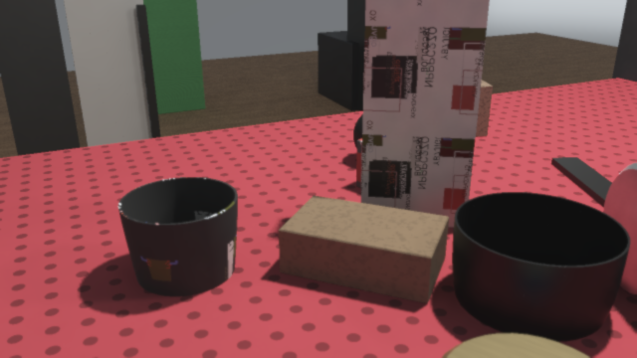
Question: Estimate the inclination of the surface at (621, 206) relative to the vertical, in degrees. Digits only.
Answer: 0

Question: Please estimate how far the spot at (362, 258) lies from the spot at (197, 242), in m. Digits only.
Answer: 0.10

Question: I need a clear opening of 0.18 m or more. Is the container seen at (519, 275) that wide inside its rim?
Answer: nope

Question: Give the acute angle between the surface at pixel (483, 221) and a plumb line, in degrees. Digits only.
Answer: 2

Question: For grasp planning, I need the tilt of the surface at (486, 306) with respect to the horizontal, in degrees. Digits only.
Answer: 83

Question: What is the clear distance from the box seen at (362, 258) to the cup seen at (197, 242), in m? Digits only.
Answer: 0.03

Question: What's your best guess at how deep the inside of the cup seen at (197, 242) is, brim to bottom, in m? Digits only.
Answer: 0.05

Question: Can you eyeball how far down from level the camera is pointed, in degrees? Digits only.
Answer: 22

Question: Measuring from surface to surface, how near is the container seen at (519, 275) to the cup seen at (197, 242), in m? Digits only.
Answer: 0.14

